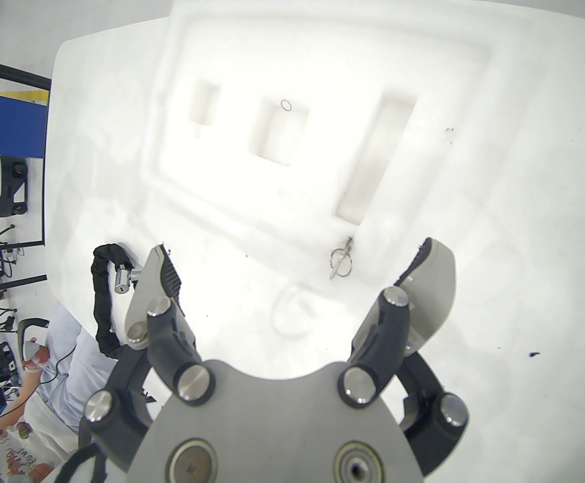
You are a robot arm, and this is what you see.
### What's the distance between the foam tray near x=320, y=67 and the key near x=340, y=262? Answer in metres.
0.16

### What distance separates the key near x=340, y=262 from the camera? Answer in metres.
0.19

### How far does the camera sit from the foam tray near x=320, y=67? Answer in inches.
7

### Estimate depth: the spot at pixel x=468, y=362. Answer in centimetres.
19

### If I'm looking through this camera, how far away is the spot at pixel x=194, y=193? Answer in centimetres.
24

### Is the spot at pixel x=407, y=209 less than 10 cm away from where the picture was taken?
no

